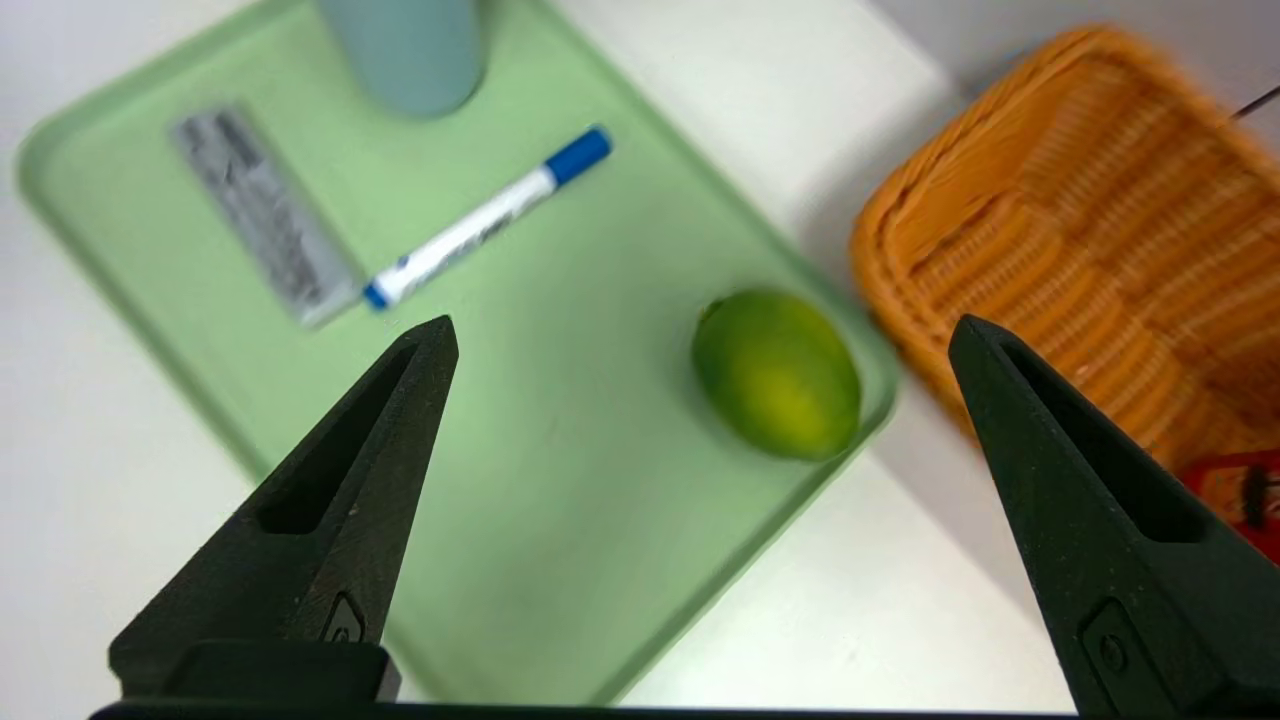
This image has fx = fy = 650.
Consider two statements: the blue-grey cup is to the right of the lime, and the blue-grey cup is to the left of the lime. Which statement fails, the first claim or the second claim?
the first claim

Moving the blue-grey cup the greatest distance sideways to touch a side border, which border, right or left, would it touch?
right

